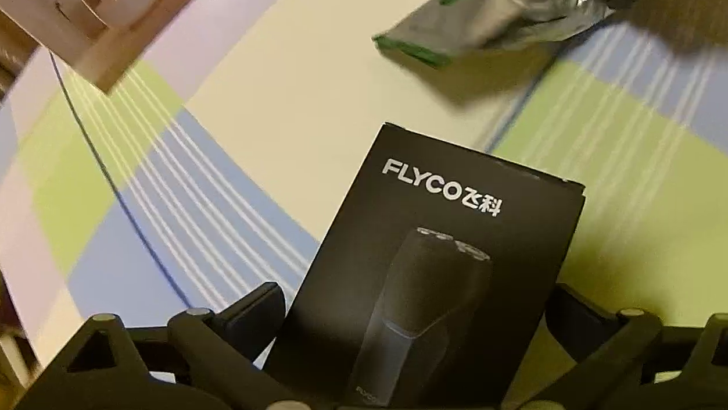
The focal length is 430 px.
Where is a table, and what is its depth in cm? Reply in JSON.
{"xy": [341, 47], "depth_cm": 22.6}
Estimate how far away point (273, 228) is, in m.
0.196
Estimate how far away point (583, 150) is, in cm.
18.3
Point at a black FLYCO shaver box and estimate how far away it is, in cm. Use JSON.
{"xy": [440, 280], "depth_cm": 12.2}
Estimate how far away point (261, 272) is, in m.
0.190
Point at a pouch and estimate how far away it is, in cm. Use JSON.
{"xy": [515, 1], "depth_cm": 17.2}
